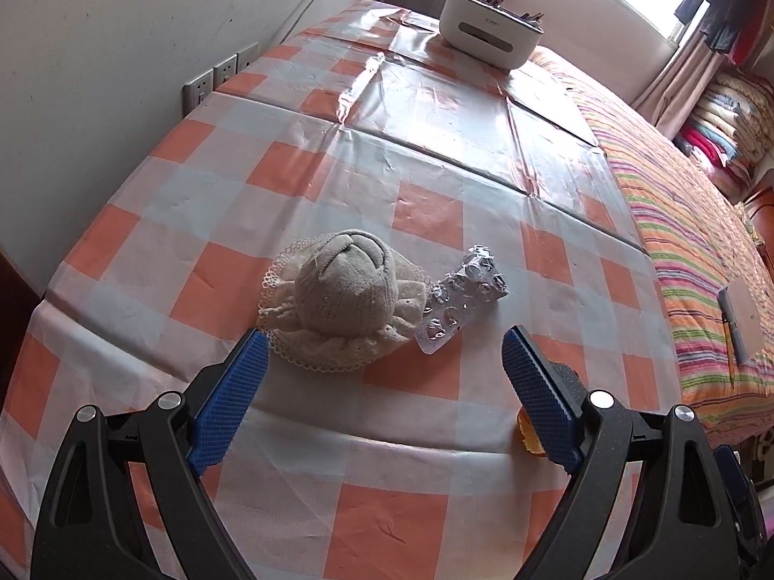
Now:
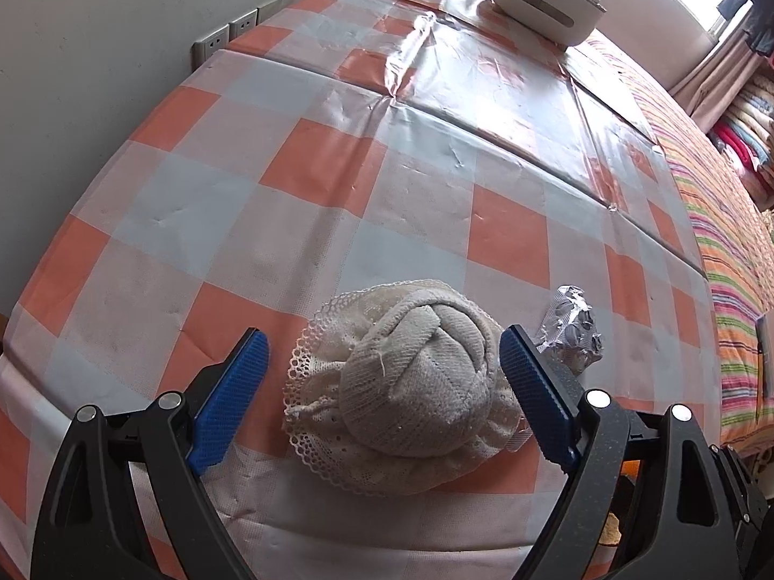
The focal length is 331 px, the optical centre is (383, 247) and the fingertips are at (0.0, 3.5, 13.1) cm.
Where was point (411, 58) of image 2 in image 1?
[359, 93]
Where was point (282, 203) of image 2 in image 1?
[261, 195]
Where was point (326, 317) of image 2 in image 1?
[288, 255]
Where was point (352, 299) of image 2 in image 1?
[306, 246]
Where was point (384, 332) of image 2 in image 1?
[319, 248]
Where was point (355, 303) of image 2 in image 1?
[308, 248]
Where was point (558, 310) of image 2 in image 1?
[465, 261]
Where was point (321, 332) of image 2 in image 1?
[284, 263]
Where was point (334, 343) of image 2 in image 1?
[293, 269]
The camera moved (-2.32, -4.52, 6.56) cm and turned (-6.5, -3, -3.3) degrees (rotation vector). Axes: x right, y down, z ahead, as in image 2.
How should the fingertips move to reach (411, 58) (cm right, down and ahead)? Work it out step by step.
Same point in image 1: (359, 93)
Lens distortion: too large to triangulate
Estimated depth ~ 25.8 cm
Right of the camera ~ 2.5 cm
Down from the camera ~ -16.7 cm
Offset = (right, down, depth) - fingertips = (2.5, -16.7, 25.8) - (0.0, 3.5, 13.1) = (2.5, -20.2, 12.7) cm
Is that point where the fingertips would close? no
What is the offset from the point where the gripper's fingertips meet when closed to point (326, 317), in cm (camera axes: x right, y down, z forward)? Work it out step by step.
Same point in image 1: (288, 255)
Lens distortion: small
Corrected for the turn = (288, 255) rotated by (6.5, 3, 3.3) degrees = (307, 213)
Shift in y = 213 - 317 = -104 px
Pixels from centre = 213 - 247 = -34 px
Depth = (focal length * move down - pixels from centre * move ahead) / shift = (331 * (-4.52) - (-34) * 6.56) / (-104) = (-1496.12 - (-223.04)) / (-104) = -1273.08 / (-104) = 12.2 cm
Right of the camera = (x - centre x) * depth / focal length = (326 - 383) * 12.2 / 331 = -2.1 cm
Down from the camera = (y - centre y) * depth / focal length = (317 - 247) * 12.2 / 331 = 2.6 cm
Offset = (right, down, depth) - fingertips = (-2.1, 2.6, 12.2) - (0.0, 3.5, 13.1) = (-2.1, -0.9, -0.9) cm
Is that point where the fingertips would close? maybe
